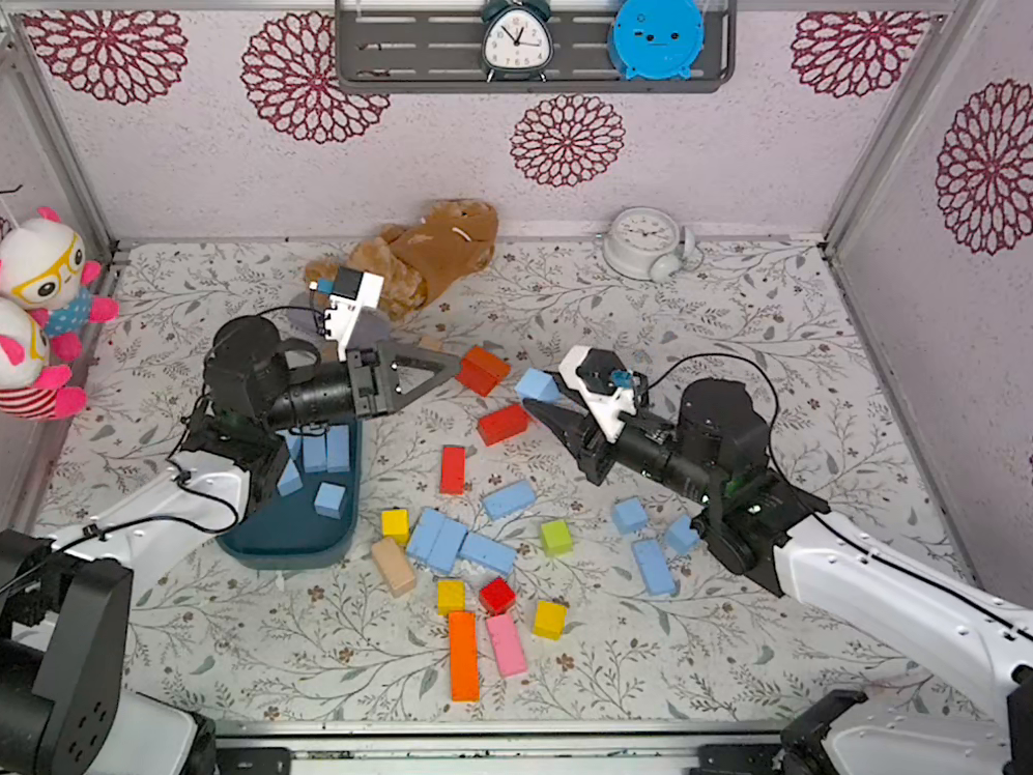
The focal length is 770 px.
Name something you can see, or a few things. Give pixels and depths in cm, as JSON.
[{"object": "yellow cube", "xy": [451, 597], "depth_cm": 85.7}, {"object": "yellow cube", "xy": [549, 619], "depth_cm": 84.6}, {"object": "long pink block", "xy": [508, 644], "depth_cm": 84.5}, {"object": "white plush with glasses", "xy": [41, 264], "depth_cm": 94.8}, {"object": "red cube", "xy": [497, 596], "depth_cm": 86.7}, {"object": "green cube block", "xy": [557, 539], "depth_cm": 90.2}]
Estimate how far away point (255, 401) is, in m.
0.654
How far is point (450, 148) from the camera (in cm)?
115.3
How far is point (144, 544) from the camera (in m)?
0.508
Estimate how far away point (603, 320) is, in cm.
114.5
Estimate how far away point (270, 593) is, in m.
0.885
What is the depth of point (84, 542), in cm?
48.8
